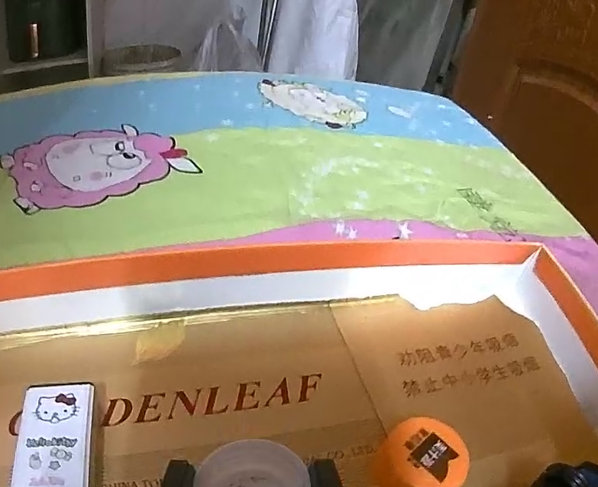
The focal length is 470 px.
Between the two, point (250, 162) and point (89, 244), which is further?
point (250, 162)

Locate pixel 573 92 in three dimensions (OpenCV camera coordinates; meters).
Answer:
(0.437, -0.265, 0.636)

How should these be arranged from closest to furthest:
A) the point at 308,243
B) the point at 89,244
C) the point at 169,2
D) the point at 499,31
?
1. the point at 308,243
2. the point at 89,244
3. the point at 499,31
4. the point at 169,2

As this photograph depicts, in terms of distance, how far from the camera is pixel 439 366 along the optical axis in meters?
0.182

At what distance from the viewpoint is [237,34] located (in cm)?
112.0

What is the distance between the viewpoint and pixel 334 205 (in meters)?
0.267

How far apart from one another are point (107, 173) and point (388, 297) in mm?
179

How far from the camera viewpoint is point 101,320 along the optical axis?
0.556 ft

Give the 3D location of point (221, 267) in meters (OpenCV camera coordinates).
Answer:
(-0.029, 0.009, 0.174)

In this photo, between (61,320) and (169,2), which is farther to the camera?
(169,2)

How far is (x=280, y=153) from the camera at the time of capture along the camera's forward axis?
0.309m

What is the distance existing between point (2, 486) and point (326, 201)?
0.215 metres

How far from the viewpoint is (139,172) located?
10.63 inches

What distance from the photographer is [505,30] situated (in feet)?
2.594

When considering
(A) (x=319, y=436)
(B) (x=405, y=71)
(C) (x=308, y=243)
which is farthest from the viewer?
(B) (x=405, y=71)

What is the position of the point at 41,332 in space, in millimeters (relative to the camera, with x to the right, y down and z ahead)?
(-101, 31, 162)

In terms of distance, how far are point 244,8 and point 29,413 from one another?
1.906 metres

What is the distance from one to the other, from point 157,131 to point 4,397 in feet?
0.735

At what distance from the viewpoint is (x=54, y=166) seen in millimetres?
268

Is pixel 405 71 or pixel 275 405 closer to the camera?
pixel 275 405

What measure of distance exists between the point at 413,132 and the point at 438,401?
0.903ft

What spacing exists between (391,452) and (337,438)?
2.3cm

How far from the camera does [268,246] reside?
6.94 inches
